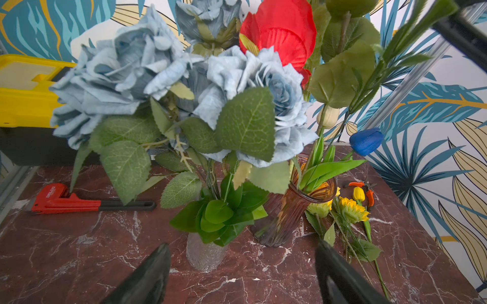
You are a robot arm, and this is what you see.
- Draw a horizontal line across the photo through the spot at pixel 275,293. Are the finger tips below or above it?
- above
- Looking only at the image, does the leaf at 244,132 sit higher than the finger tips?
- yes
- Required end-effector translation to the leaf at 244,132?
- 0.1 cm to the right, 5.6 cm up, 2.2 cm forward
